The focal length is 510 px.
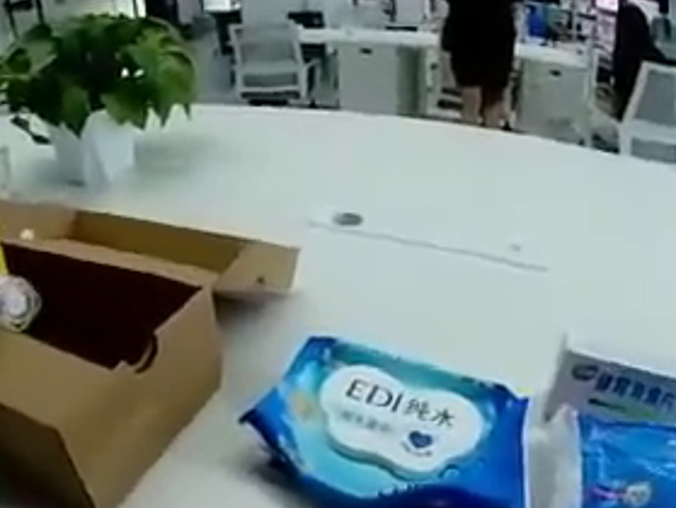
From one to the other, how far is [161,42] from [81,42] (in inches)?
5.66

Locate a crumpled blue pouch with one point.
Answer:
(636, 501)

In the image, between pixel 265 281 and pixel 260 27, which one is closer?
pixel 265 281

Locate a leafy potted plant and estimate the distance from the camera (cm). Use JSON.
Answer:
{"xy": [98, 81], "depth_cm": 69.7}

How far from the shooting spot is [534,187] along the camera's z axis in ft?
2.606

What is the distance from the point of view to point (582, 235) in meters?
0.646

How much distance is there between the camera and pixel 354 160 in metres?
0.876

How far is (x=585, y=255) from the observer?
59.4cm

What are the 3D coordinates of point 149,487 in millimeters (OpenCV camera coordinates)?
(-117, 153, 292)

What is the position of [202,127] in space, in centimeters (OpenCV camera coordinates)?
(-29.7, -29.3, 111.1)

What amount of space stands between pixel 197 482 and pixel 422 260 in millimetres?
357

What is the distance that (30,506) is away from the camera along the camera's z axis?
26.2cm

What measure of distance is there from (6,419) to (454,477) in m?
0.266

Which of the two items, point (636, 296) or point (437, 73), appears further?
point (437, 73)

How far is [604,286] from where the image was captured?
53.4 centimetres

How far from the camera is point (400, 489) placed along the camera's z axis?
26.7cm

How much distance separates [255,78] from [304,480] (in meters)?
3.434

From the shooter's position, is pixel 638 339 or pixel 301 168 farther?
pixel 301 168

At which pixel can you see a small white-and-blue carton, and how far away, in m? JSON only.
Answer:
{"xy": [616, 383], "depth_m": 0.328}

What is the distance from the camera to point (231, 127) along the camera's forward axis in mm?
1098
